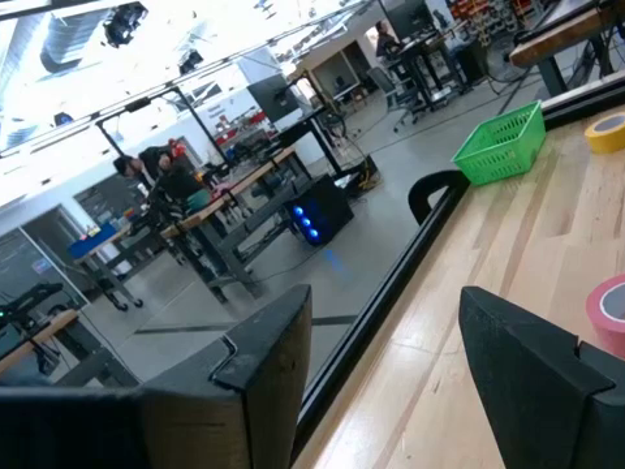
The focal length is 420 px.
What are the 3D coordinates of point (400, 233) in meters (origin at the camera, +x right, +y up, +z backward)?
(0.582, 0.004, -2.735)

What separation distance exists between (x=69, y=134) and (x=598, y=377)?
4889mm

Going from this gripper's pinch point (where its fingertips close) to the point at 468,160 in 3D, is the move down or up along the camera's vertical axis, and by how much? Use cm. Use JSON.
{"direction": "up", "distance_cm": 13.2}

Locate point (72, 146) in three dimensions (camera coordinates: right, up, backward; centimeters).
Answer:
(-228.0, 84.0, -426.5)

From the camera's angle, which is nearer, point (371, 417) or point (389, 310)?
point (371, 417)

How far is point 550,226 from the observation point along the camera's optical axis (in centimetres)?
42.1

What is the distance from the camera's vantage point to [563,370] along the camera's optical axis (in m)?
0.060

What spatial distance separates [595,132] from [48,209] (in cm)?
441.3

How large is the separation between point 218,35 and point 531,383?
5.009 metres

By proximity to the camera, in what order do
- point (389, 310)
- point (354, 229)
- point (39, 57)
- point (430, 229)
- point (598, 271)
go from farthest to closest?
point (39, 57), point (354, 229), point (430, 229), point (389, 310), point (598, 271)

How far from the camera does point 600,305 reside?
273 mm

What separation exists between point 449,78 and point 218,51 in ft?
7.936

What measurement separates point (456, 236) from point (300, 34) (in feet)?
14.930

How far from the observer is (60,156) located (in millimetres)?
4237

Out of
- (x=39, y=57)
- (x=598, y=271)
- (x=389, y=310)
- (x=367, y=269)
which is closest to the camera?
(x=598, y=271)

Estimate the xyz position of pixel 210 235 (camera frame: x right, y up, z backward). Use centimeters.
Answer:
(-75.3, -0.5, -324.8)

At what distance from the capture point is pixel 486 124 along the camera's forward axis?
711mm

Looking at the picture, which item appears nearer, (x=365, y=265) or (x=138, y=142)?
(x=365, y=265)

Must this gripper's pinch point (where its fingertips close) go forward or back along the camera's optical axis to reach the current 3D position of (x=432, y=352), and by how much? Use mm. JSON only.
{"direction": "forward", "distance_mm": 265}

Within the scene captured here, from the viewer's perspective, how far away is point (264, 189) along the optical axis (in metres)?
3.440

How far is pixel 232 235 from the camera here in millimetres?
3270

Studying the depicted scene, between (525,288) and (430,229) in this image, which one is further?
(430,229)

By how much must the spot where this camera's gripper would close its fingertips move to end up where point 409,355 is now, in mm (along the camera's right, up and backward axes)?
(70, -93, -281)

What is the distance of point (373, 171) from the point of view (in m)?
3.680

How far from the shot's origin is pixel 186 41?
4440mm

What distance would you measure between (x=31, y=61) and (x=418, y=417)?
4840mm

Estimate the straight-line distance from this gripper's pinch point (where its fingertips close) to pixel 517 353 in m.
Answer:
0.038
